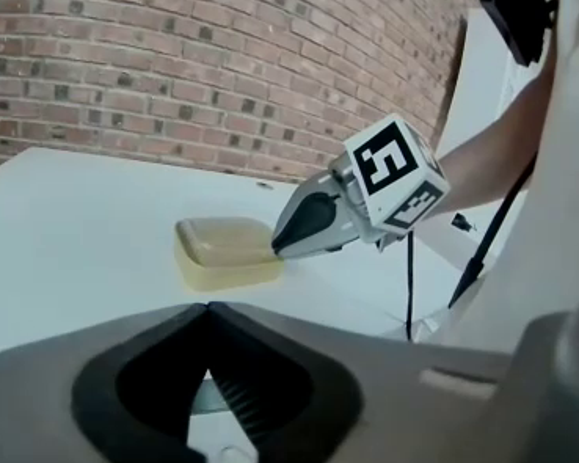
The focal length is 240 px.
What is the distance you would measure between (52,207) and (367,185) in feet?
1.526

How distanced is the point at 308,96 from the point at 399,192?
2.328ft

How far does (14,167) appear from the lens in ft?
0.910

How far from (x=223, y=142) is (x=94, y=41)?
0.480 m

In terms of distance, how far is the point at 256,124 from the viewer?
71.9 centimetres

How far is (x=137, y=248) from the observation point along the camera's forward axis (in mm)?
302

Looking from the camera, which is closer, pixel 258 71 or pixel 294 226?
pixel 294 226

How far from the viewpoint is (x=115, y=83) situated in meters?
0.425

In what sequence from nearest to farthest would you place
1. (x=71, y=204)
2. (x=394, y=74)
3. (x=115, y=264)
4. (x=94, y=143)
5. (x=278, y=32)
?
(x=115, y=264)
(x=71, y=204)
(x=94, y=143)
(x=278, y=32)
(x=394, y=74)

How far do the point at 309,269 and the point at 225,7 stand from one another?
0.704 metres

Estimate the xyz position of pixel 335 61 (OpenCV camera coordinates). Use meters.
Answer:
(0.198, -0.586, 0.743)

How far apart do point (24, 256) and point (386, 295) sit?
587 mm

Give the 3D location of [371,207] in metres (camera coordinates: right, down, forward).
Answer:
(0.073, -0.019, 0.217)

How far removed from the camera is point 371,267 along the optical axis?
0.542 m

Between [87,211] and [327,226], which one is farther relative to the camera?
[87,211]

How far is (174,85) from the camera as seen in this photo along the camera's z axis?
516 millimetres

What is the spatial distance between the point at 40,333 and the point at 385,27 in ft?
4.239

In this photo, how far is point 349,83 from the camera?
82.6 cm

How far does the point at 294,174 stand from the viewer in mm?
918

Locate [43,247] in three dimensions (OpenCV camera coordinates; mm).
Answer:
(-319, 37, 207)

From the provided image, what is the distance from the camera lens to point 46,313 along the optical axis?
158 mm

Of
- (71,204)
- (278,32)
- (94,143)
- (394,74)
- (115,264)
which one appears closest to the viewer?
(115,264)

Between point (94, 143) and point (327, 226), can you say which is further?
point (94, 143)
